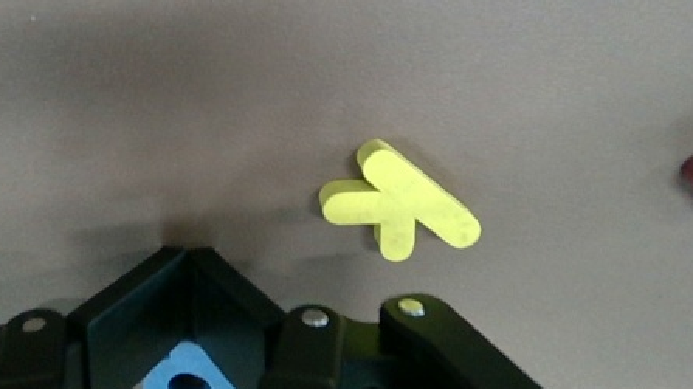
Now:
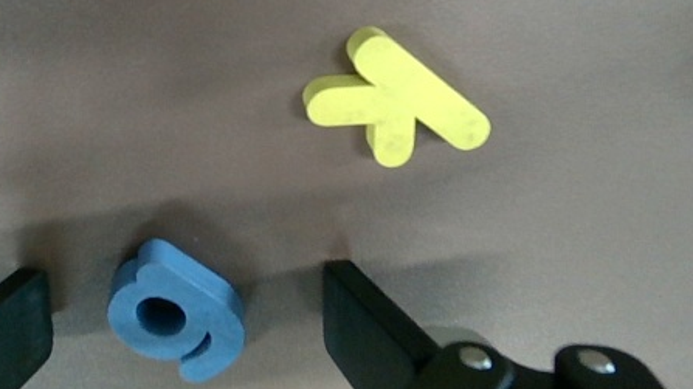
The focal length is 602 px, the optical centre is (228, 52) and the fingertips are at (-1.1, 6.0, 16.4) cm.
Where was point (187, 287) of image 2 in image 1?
[215, 365]
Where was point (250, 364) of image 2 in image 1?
out of view
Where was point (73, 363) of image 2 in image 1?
out of view
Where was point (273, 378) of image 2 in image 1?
out of view
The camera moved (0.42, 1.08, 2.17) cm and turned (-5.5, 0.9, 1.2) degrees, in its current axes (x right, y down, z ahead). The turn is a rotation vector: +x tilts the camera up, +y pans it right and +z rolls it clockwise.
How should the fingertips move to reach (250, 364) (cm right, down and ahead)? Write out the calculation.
Same point in image 1: out of view, so can't triangulate
Depth by eye ≈ 14.6 cm
Right of the camera = (x - centre x) · depth / focal length = (250 - 228) · 14.6 / 602 = 0.5 cm
Down from the camera = (y - centre y) · depth / focal length = (364 - 52) · 14.6 / 602 = 7.6 cm
From the fingertips = (right, down, depth) - fingertips = (0.5, 7.6, 14.6) - (-1.1, 6.0, 16.4) = (1.6, 1.6, -1.8) cm
Would the fingertips close on that exact spot? maybe
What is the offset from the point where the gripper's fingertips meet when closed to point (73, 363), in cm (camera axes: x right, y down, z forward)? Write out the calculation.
Same point in image 1: out of view, so can't triangulate
Depth by eye ≈ 14.4 cm
Right of the camera = (x - centre x) · depth / focal length = (73 - 228) · 14.4 / 602 = -3.7 cm
Down from the camera = (y - centre y) · depth / focal length = (363 - 52) · 14.4 / 602 = 7.4 cm
From the fingertips = (right, down, depth) - fingertips = (-3.7, 7.4, 14.4) - (-1.1, 6.0, 16.4) = (-2.6, 1.4, -2.0) cm
Would the fingertips close on that exact spot? maybe
